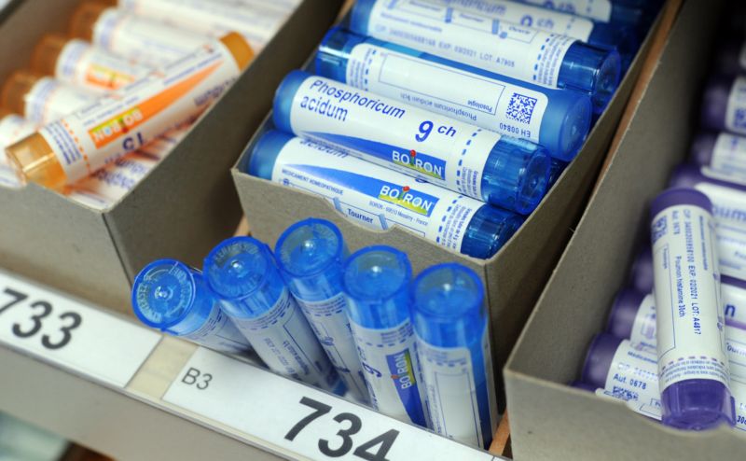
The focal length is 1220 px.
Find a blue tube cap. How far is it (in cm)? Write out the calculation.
Pixel: (378, 286)
Edge pixels: (376, 246), (380, 328)
Size in the image = sqrt((380 - 376)^2 + (328 - 246)^2) = 82 px
Actual size: about 1.9 cm
Distance from the camera = focal length * actual size / size in the image = 1220 * 1.9 / 82 = 28.3 cm
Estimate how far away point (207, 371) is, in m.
0.322
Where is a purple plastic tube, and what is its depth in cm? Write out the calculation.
Pixel: (688, 312)
Edge pixels: (679, 188), (699, 429)
Size in the image = sqrt((699 - 679)^2 + (429 - 188)^2) = 242 px
Actual size: about 6.2 cm
Distance from the camera = focal length * actual size / size in the image = 1220 * 6.2 / 242 = 31.3 cm
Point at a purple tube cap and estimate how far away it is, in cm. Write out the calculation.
Pixel: (697, 405)
Edge pixels: (661, 403), (735, 405)
Size in the image = sqrt((735 - 661)^2 + (405 - 403)^2) = 74 px
Actual size: about 1.8 cm
Distance from the camera = focal length * actual size / size in the image = 1220 * 1.8 / 74 = 29.7 cm
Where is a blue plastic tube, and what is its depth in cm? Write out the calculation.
Pixel: (458, 90)
Edge pixels: (320, 49), (588, 130)
Size in the image = sqrt((588 - 320)^2 + (130 - 49)^2) = 280 px
Actual size: about 7.5 cm
Distance from the camera = focal length * actual size / size in the image = 1220 * 7.5 / 280 = 32.7 cm
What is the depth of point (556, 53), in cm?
32.7
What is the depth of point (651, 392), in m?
0.319
